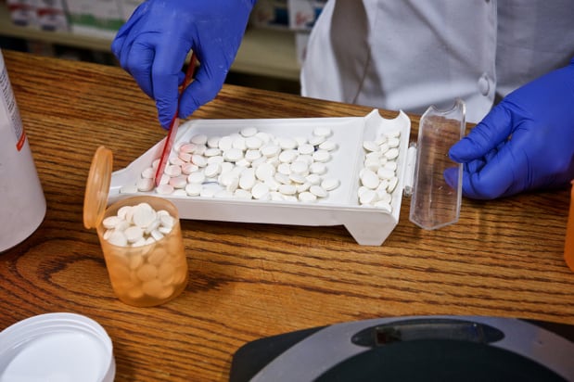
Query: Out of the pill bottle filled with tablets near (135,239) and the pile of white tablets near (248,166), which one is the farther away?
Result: Comparing the pile of white tablets near (248,166) and the pill bottle filled with tablets near (135,239), the more distant object is the pile of white tablets.
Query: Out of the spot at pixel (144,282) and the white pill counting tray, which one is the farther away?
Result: Comparing the white pill counting tray and the spot at pixel (144,282), the more distant object is the white pill counting tray.
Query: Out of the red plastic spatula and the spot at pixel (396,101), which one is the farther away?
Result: Comparing the spot at pixel (396,101) and the red plastic spatula, the more distant object is the spot at pixel (396,101).
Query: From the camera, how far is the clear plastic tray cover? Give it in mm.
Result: Relative to the camera, the clear plastic tray cover sits at a depth of 642 mm.
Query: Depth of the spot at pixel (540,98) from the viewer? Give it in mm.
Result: The spot at pixel (540,98) is at a depth of 638 mm.
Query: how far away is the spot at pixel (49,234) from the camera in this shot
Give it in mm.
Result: The distance between the lens and the spot at pixel (49,234) is 612 mm.
